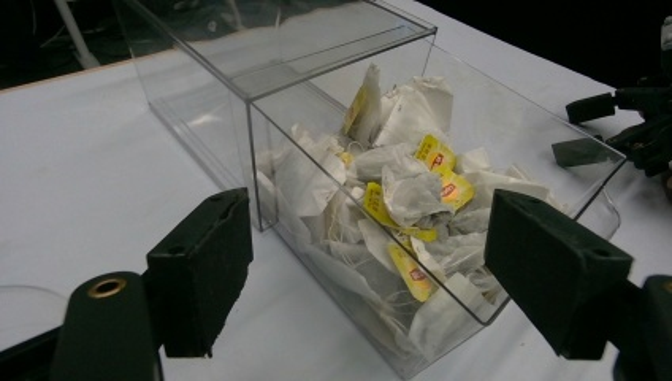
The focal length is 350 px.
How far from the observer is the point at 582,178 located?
20.1 centimetres

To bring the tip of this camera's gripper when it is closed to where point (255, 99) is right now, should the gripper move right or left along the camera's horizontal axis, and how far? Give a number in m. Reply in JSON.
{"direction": "left", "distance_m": 0.048}

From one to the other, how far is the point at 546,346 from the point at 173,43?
0.29 meters

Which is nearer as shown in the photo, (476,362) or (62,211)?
(476,362)

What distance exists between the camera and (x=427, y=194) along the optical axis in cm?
18.1

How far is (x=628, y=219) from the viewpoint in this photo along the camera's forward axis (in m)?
0.29

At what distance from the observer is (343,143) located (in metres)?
0.25

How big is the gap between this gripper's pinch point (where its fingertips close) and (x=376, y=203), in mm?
82

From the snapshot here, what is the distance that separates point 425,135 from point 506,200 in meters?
0.15

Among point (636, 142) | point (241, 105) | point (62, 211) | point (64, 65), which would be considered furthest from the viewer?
point (64, 65)

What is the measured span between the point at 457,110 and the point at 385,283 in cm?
14.7

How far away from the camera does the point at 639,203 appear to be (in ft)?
1.00

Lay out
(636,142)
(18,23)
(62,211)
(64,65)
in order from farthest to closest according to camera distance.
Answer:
1. (64,65)
2. (18,23)
3. (636,142)
4. (62,211)

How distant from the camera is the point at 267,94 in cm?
16.8

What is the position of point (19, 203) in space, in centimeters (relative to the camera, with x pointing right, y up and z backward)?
(-22.2, -0.9, -24.0)

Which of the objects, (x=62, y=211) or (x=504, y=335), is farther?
(x=62, y=211)

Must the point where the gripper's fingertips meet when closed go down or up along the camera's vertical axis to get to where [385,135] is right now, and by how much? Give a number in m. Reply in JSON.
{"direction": "up", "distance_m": 0.043}

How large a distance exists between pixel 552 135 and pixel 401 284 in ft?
0.43

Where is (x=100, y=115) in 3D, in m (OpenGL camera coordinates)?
(-0.214, 0.069, -0.310)

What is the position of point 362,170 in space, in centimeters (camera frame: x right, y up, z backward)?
(1.5, 1.2, -20.4)

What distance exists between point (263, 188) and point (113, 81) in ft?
0.81

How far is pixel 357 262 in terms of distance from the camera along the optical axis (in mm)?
182

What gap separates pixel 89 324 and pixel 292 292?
0.17 m

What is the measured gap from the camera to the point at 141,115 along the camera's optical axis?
31.7cm

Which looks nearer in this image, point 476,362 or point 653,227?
point 476,362

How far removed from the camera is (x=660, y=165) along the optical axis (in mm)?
286

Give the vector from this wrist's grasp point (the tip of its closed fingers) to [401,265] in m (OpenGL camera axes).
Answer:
(0.021, -0.028, -0.047)
